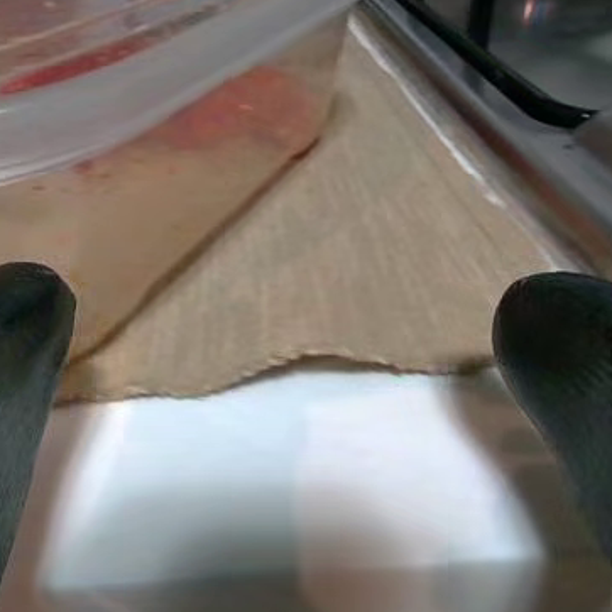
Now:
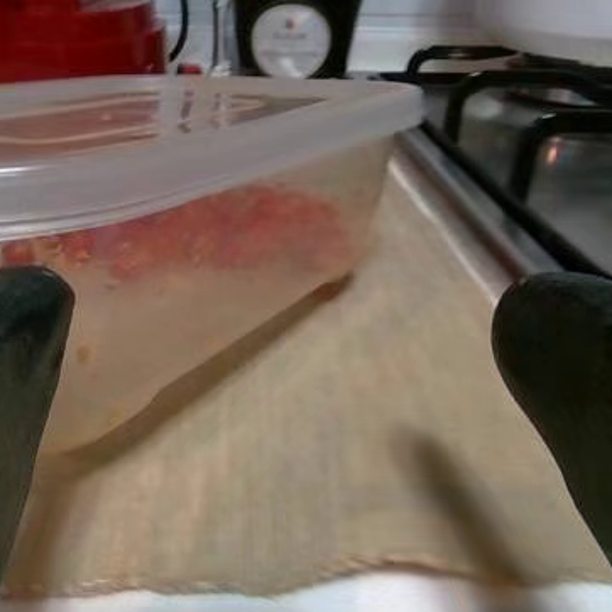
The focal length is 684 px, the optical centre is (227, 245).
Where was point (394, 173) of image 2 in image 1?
[352, 29]
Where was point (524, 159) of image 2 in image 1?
[485, 3]
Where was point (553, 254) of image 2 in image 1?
[513, 98]
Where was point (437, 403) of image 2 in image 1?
[380, 233]
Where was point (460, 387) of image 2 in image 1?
[405, 218]
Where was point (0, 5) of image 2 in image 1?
out of view
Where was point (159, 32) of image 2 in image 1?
out of view
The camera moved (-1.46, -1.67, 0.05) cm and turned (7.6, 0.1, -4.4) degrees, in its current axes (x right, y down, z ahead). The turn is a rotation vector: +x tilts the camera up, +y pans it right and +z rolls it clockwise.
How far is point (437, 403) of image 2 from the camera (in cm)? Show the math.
In image 1: (380, 233)
Lens distortion: small
With the camera's turn undone = (380, 233) rotated by (-7.6, -0.1, 4.4) degrees = (377, 336)
Shift in y = 336 - 403 = -67 px
Pixels from centre = 336 - 245 = 91 px
Depth = (focal length * move down - pixels from centre * move ahead) / shift = (684 * (-1.67) - 91 * 0.05) / (-67) = (-1142.28 - 4.55) / (-67) = -1146.83 / (-67) = 17.1 cm
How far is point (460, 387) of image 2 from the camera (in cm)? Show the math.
In image 1: (405, 218)
Lens distortion: small
With the camera's turn undone = (405, 218) rotated by (-7.6, -0.1, 4.4) degrees = (403, 323)
Shift in y = 323 - 387 = -64 px
Pixels from centre = 323 - 245 = 78 px
Depth = (focal length * move down - pixels from centre * move ahead) / shift = (684 * (-1.67) - 78 * 0.05) / (-64) = (-1142.28 - 3.9) / (-64) = -1146.18 / (-64) = 17.9 cm
